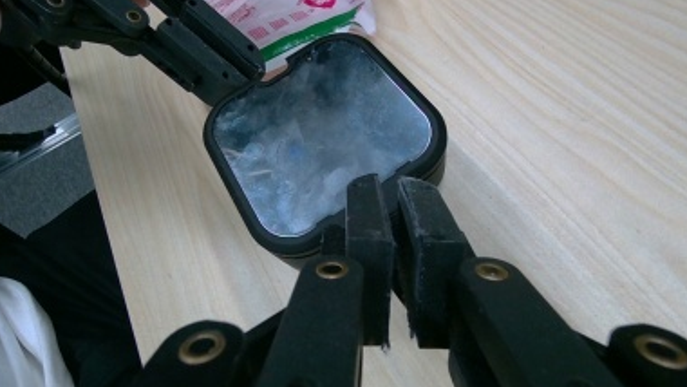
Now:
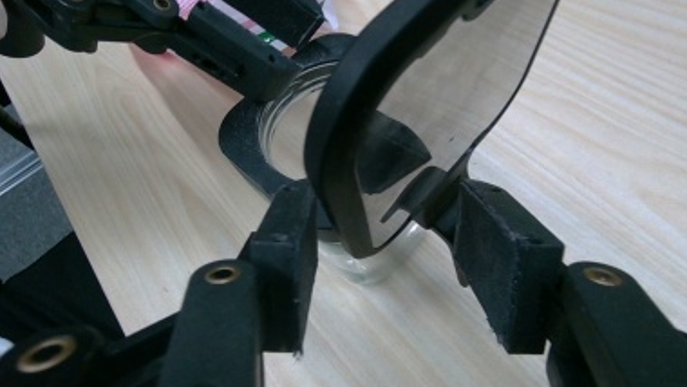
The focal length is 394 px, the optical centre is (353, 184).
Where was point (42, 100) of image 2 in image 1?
[90, 72]
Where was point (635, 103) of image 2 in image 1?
[684, 155]
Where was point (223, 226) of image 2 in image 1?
[231, 222]
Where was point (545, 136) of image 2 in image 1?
[573, 178]
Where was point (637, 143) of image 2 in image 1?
[677, 201]
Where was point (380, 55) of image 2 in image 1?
moved
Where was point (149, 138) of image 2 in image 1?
[177, 122]
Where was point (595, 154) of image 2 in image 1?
[626, 206]
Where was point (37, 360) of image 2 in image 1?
on the gripper
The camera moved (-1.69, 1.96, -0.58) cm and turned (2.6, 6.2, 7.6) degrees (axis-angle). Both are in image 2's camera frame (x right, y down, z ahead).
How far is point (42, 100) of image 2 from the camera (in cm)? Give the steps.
Same point in image 1: (90, 72)
Lens distortion: small
Without the rotation = (90, 72) rotated by (-2.6, -6.2, -7.6) degrees = (14, 124)
Shift in x = 14 − 42 = -28 px
Pixels from centre = 14 − 353 = -339 px
Depth = (focal length × move right − pixels from centre × move ahead) / shift = (394 × (-1.69) − (-339) × (-0.58)) / (-28) = (-665.86 − 196.62) / (-28) = -862.48 / (-28) = 30.8 cm
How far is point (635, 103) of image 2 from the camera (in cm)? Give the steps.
Same point in image 1: (684, 155)
Lens distortion: small
Without the rotation = (684, 155) rotated by (-2.6, -6.2, -7.6) degrees = (611, 137)
Shift in y = 137 − 103 = 34 px
Pixels from centre = 137 − 184 = -47 px
Depth = (focal length × move down − pixels from centre × move ahead) / shift = (394 × 1.96 − (-47) × (-0.58)) / 34 = (772.24 − 27.26) / 34 = 744.98 / 34 = 21.9 cm
